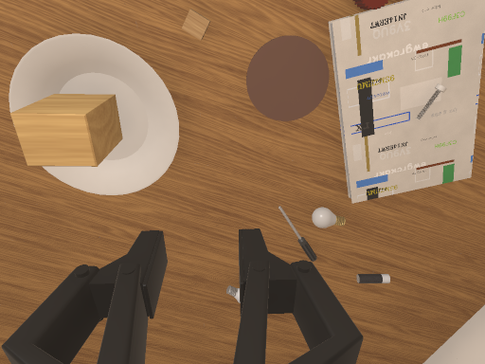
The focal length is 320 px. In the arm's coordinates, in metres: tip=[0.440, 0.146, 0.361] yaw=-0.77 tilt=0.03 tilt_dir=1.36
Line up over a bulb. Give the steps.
Bulb: at (326, 218)
Where the gripper would land: (225, 93)
Offset right in the image ~ 0.135 m
Offset up in the image ~ -0.163 m
Image right, in the arm's axes = (cos(yaw), sin(yaw)) = (cos(-0.77), sin(-0.77)) = (0.718, -0.696)
Image up, in the arm's axes = (-sin(yaw), cos(yaw)) = (0.696, 0.718)
Move = offset right * image right + offset up * image up = 0.135 * (0.718, -0.696) + (-0.163) * (0.696, 0.718) = (-0.017, -0.211) m
Goal = tip + move = (0.440, 0.146) + (-0.017, -0.211) = (0.423, -0.065) m
Distance to move = sqrt((-0.017)**2 + (-0.211)**2) = 0.212 m
Lined up to begin with (within 0.02 m)? 0.212 >= 0.02, so no
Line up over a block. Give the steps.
Block: at (195, 25)
Where the gripper would land: (225, 93)
Offset right in the image ~ -0.029 m
Offset up in the image ~ 0.074 m
Image right, in the arm's axes = (cos(yaw), sin(yaw)) = (cos(-0.77), sin(-0.77)) = (0.718, -0.696)
Image up, in the arm's axes = (-sin(yaw), cos(yaw)) = (0.696, 0.718)
Move = offset right * image right + offset up * image up = -0.029 * (0.718, -0.696) + 0.074 * (0.696, 0.718) = (0.031, 0.073) m
Goal = tip + move = (0.440, 0.146) + (0.031, 0.073) = (0.471, 0.219) m
Distance to move = sqrt(0.031**2 + 0.073**2) = 0.079 m
Lined up to begin with (within 0.02 m)? 0.079 >= 0.02, so no
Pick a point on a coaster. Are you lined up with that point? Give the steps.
Coaster: at (287, 78)
Where the gripper would land: (225, 93)
Offset right in the image ~ 0.073 m
Offset up in the image ~ 0.018 m
Image right, in the arm's axes = (cos(yaw), sin(yaw)) = (cos(-0.77), sin(-0.77)) = (0.718, -0.696)
Image up, in the arm's axes = (-sin(yaw), cos(yaw)) = (0.696, 0.718)
Move = offset right * image right + offset up * image up = 0.073 * (0.718, -0.696) + 0.018 * (0.696, 0.718) = (0.065, -0.038) m
Goal = tip + move = (0.440, 0.146) + (0.065, -0.038) = (0.505, 0.108) m
Distance to move = sqrt(0.065**2 + (-0.038)**2) = 0.075 m
Lined up (within 0.02 m)? 0.075 >= 0.02, so no
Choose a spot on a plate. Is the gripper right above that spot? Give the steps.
Plate: at (134, 102)
Where the gripper would land: (225, 93)
Offset right in the image ~ -0.110 m
Offset up in the image ~ -0.010 m
Image right, in the arm's axes = (cos(yaw), sin(yaw)) = (cos(-0.77), sin(-0.77)) = (0.718, -0.696)
Image up, in the arm's axes = (-sin(yaw), cos(yaw)) = (0.696, 0.718)
Move = offset right * image right + offset up * image up = -0.110 * (0.718, -0.696) + (-0.010) * (0.696, 0.718) = (-0.086, 0.069) m
Goal = tip + move = (0.440, 0.146) + (-0.086, 0.069) = (0.354, 0.215) m
Distance to move = sqrt((-0.086)**2 + 0.069**2) = 0.110 m
Lined up (within 0.02 m)? 0.110 >= 0.02, so no
